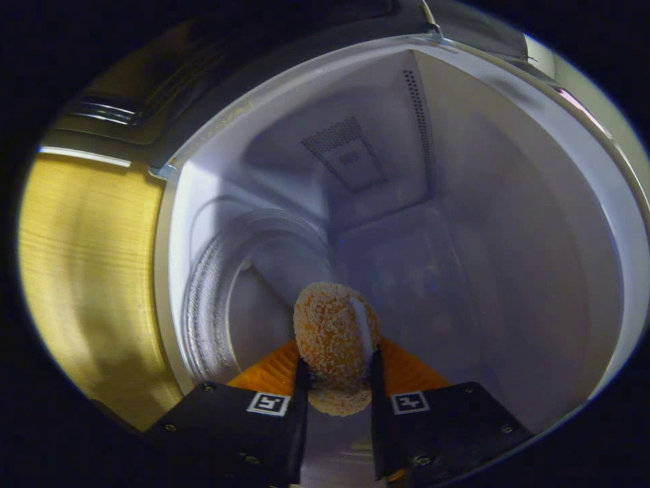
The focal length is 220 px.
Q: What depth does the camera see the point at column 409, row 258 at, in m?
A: 0.288 m
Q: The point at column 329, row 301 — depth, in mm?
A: 116 mm
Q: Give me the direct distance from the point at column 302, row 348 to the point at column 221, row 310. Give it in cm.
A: 5.5 cm
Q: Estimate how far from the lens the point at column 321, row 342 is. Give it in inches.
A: 4.1 in
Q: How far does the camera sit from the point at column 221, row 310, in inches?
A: 4.5 in
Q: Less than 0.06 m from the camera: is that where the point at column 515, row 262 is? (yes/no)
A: no
